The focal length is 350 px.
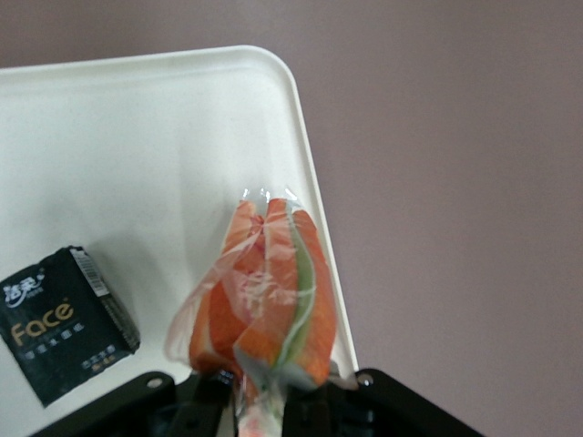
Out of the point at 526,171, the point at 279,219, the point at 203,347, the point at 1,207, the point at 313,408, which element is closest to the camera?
the point at 313,408

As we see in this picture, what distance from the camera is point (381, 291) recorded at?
0.26 meters

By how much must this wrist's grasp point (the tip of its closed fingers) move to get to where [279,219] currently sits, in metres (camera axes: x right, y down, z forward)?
(0.002, -0.053, 0.020)

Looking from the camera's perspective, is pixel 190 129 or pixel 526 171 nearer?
pixel 190 129

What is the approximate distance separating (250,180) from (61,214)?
0.403 ft

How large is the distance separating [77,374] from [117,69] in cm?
19.2

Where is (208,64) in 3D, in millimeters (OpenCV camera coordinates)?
(-62, -111, 249)

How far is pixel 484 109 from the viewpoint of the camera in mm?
292

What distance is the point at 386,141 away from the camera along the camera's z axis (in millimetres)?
272

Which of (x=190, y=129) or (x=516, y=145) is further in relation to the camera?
(x=516, y=145)

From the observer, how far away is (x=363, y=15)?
0.28m

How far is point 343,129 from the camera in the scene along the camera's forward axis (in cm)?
26.6

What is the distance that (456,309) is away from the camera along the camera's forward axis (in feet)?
0.89

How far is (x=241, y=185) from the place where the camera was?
0.25 meters

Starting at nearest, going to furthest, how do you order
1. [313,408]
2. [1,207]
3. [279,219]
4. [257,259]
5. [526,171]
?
[313,408], [257,259], [279,219], [1,207], [526,171]

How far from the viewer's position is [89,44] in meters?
0.24

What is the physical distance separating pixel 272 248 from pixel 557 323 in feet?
0.90

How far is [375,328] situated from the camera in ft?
0.84

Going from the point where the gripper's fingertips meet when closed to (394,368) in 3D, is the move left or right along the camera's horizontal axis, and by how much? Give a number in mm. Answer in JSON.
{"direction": "right", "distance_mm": 83}

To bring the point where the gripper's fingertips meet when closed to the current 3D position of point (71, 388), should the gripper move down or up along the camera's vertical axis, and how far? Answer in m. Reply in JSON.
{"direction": "down", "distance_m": 0.041}

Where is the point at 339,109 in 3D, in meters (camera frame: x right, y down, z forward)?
(0.033, -0.083, 0.267)

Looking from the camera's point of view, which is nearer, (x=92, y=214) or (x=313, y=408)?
(x=313, y=408)

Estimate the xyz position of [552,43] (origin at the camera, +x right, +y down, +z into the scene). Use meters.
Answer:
(0.230, -0.158, 0.312)

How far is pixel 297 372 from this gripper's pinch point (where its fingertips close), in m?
0.06

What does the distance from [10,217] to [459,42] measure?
358mm

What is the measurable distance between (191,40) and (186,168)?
9.5cm

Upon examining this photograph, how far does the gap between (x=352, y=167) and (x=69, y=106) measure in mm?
198
